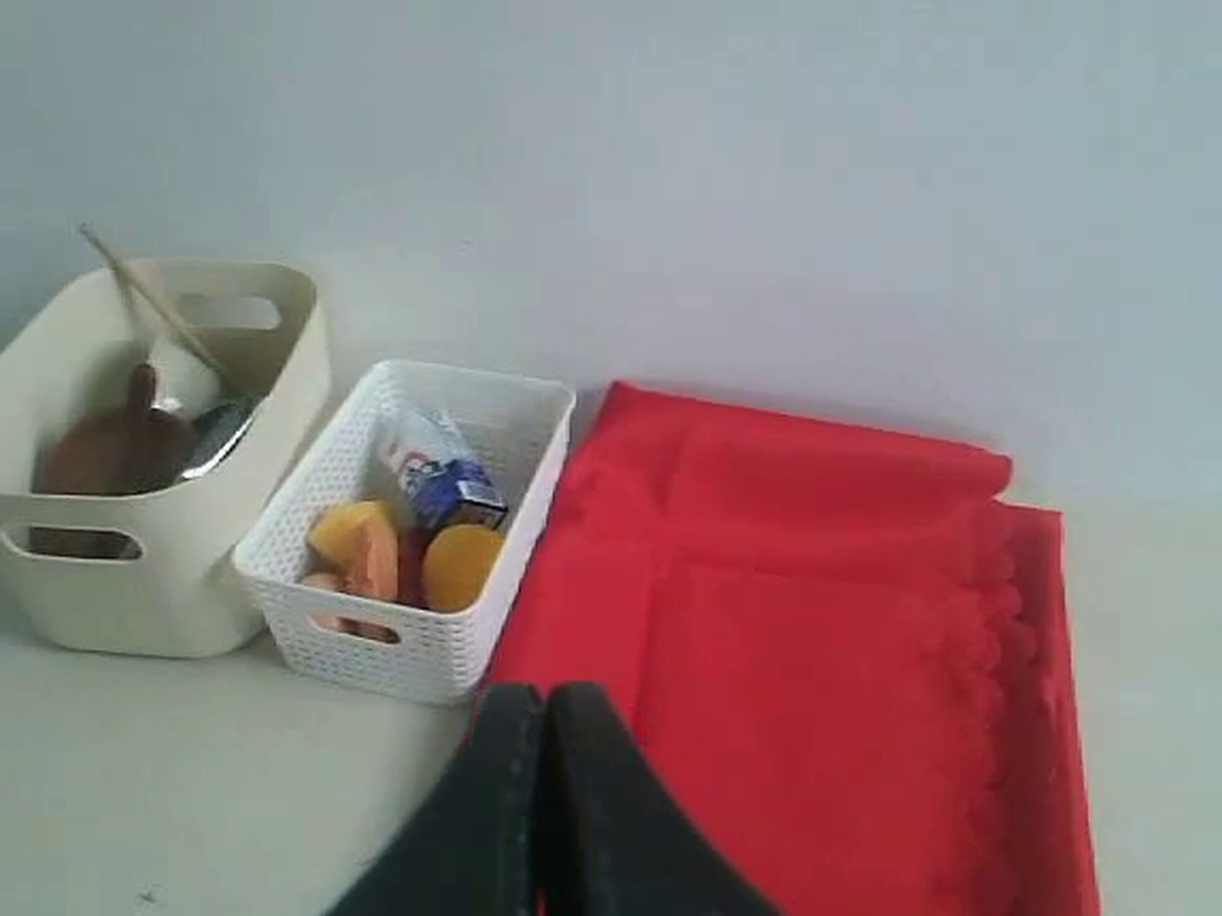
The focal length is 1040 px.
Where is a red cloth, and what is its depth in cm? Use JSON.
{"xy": [812, 632], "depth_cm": 62.5}
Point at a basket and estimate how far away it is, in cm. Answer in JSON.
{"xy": [515, 419], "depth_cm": 72.2}
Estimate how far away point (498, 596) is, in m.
0.59
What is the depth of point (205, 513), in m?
0.57
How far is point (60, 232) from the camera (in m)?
0.75
